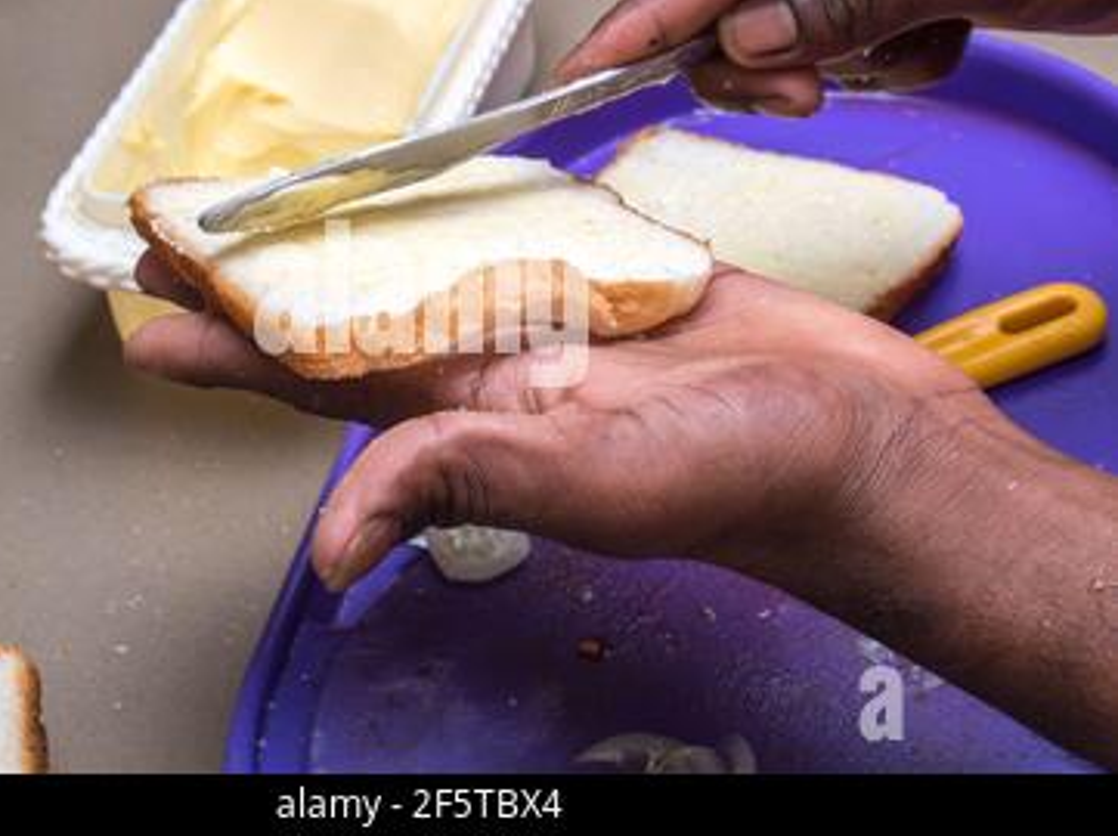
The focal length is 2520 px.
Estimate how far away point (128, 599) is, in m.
0.541
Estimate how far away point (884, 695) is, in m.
0.489
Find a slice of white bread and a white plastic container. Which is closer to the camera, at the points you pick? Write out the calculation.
Slice of white bread: at (435, 270), depth ≈ 48.7 cm
White plastic container: at (447, 97), depth ≈ 57.5 cm
Depths: 48.7 < 57.5
Closer to the camera: slice of white bread
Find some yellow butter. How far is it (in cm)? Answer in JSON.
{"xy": [311, 47], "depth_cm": 59.6}
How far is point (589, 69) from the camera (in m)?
0.516
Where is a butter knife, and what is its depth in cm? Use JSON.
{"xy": [435, 150], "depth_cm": 49.5}
